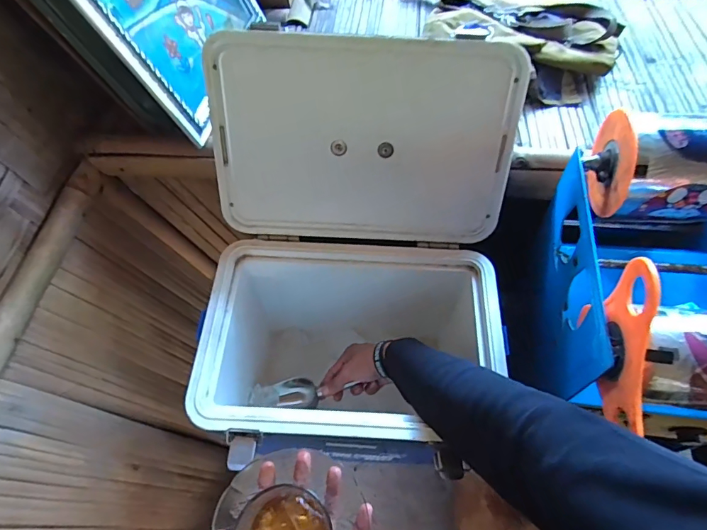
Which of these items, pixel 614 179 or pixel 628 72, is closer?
pixel 614 179

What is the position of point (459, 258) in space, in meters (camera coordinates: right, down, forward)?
(0.147, -0.009, 0.595)

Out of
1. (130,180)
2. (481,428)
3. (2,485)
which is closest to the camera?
(481,428)

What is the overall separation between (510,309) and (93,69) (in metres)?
0.67

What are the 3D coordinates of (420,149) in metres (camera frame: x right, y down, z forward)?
(0.085, -0.145, 0.542)

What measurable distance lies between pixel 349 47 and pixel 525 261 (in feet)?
1.29

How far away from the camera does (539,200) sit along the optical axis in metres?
0.60

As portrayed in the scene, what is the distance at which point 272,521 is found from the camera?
0.39 m

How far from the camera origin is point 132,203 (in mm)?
715

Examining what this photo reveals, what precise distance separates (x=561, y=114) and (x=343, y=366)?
483 millimetres

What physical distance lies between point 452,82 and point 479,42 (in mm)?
48

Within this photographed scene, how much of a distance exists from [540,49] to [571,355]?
0.47m

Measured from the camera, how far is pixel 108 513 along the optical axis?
0.64 m

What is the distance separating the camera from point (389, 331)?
779 mm

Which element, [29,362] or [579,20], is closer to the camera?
[29,362]

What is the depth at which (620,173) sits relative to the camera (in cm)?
45.3

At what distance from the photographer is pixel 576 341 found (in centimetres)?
44.5

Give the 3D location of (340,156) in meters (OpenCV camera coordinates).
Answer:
(-0.017, -0.136, 0.546)

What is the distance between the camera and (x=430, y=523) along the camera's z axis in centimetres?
70.3

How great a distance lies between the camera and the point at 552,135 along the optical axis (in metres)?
0.61

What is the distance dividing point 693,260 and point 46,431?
34.69 inches

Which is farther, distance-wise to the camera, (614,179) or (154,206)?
(154,206)

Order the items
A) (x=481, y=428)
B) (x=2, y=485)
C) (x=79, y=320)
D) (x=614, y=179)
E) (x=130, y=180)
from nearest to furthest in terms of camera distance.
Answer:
1. (x=481, y=428)
2. (x=614, y=179)
3. (x=2, y=485)
4. (x=79, y=320)
5. (x=130, y=180)
